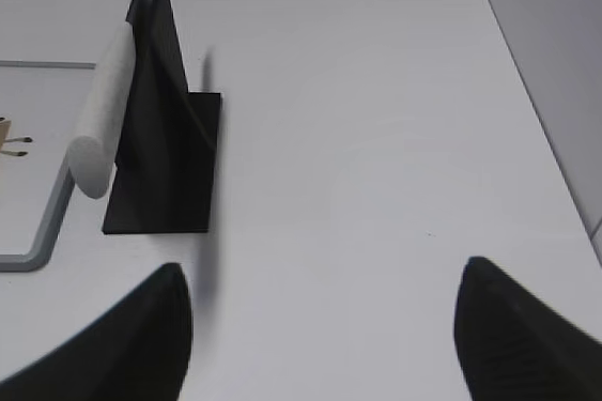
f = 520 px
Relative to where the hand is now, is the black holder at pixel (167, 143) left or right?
Left.
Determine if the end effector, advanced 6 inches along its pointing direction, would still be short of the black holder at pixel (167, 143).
Yes.
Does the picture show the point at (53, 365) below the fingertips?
Yes.
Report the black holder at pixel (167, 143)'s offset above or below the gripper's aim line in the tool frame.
Down: 2.2 inches.
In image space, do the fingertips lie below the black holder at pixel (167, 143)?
Yes.
